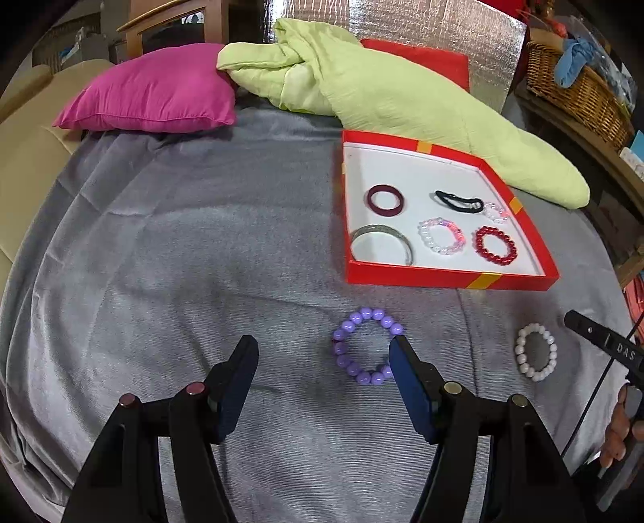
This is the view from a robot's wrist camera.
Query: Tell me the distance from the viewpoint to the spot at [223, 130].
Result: ~39.3 centimeters.
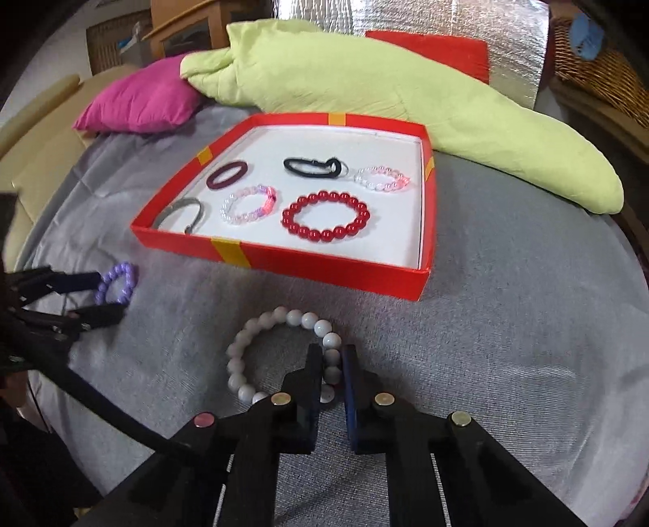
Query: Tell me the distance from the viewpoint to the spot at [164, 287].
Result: ~17.0 centimeters.
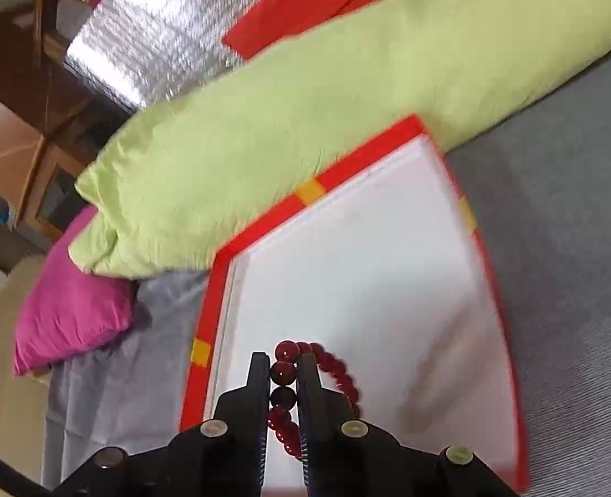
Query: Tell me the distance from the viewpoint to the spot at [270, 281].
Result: ~32.4 centimeters.
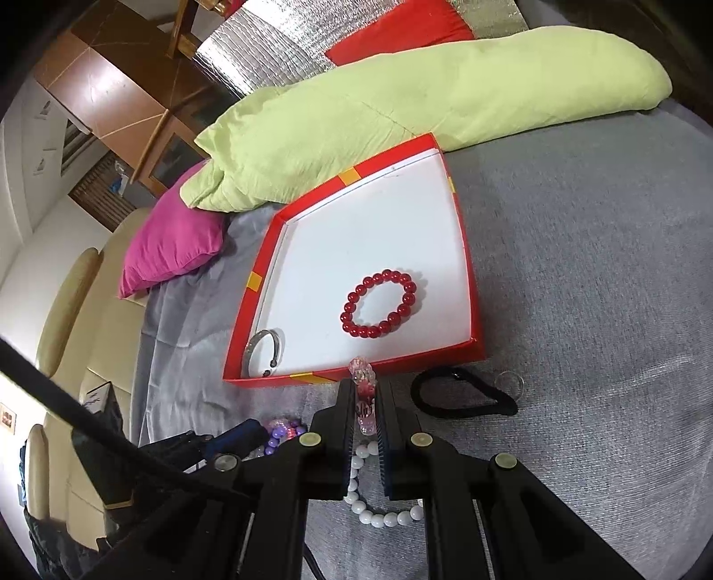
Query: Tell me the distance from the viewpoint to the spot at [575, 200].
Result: ~15.7 centimeters.
